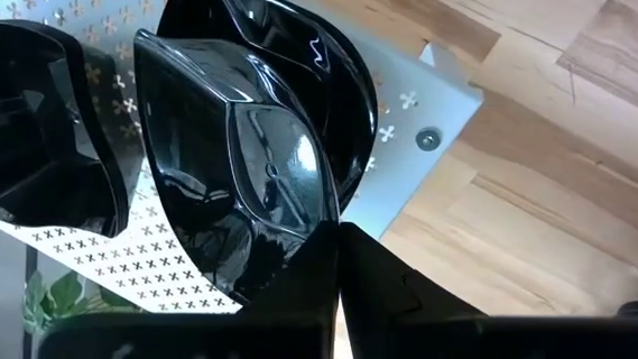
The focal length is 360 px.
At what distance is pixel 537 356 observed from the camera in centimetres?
3.7

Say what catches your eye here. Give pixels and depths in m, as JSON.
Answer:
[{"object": "glossy black square plate", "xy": [229, 165], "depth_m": 0.107}]

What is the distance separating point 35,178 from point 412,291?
0.200 metres

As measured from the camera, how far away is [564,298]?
0.319 m

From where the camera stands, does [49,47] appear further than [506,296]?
No

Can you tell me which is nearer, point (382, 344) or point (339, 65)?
point (382, 344)

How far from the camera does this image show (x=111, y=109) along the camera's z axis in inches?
6.97

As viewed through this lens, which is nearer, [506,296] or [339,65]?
[339,65]

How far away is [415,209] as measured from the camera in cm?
31.5

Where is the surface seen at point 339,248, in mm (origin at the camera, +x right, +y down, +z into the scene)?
(5, 17, 88)

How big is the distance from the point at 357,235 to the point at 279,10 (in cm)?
6.8

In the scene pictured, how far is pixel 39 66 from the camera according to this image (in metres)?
0.156

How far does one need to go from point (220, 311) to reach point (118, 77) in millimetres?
147

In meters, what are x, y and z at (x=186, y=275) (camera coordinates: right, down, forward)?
(-0.081, 0.059, 0.219)

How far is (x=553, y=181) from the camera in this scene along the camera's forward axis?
277mm

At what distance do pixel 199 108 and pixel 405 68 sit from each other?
0.255ft

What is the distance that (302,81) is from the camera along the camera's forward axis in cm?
11.1

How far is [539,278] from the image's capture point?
0.317m
